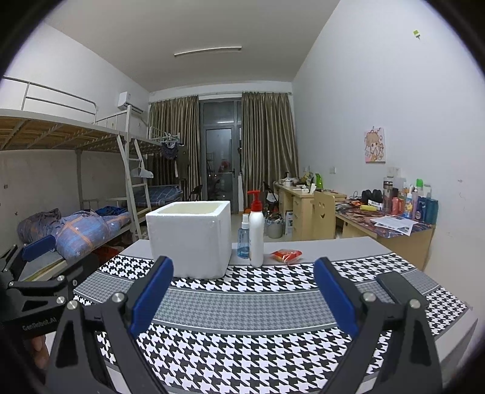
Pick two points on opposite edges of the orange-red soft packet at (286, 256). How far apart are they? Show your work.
True size ≈ 7.6 cm
Edge pixels: (271, 256), (298, 257)
Size in pixels = √((298 - 271)² + (257 - 256)²) = 27 px
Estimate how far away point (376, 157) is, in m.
1.286
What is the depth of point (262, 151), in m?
3.820
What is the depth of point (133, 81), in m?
2.789
